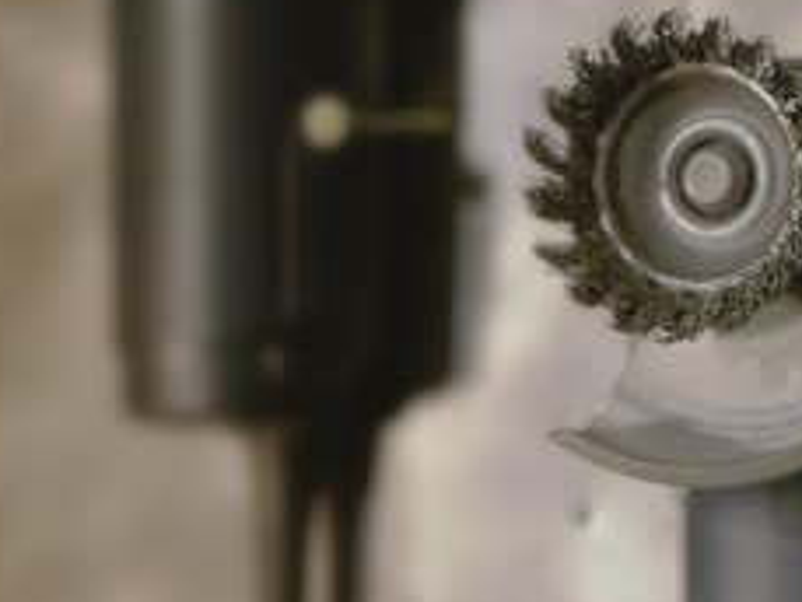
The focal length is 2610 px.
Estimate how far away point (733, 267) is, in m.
0.592
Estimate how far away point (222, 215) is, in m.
0.756
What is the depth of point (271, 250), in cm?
75.8
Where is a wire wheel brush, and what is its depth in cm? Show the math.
Location: (684, 176)
Edges: (674, 341), (684, 19)
Apparent size = sqrt((684 - 674)^2 + (341 - 19)^2) = 322 px
Physical size: about 7.4 cm
Depth = focal length * physical size / apparent size = 2610 * 7.4 / 322 = 60.0 cm
